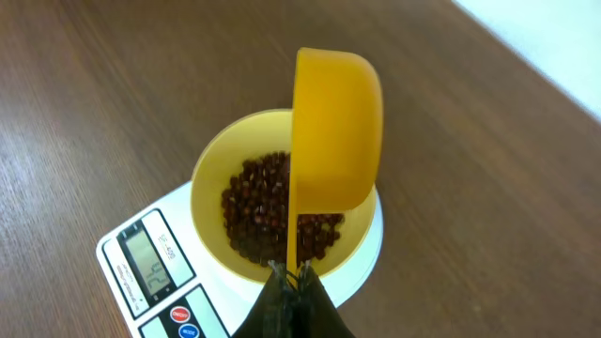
Query: Let me know the depth of the surface at (512, 203). (Unit: cm) Just the number.
Result: 28.8
Query: How far off is the surface at (221, 253) from whoever took this picture (cm)? Just the number.
Result: 19.0
Query: Please report the distance between the lens and the surface at (47, 152). (Unit: cm) Just the number.
Result: 29.7
Query: camera to the surface at (487, 108) distance pls
(Unit: cm) Just the number.
Result: 33.1
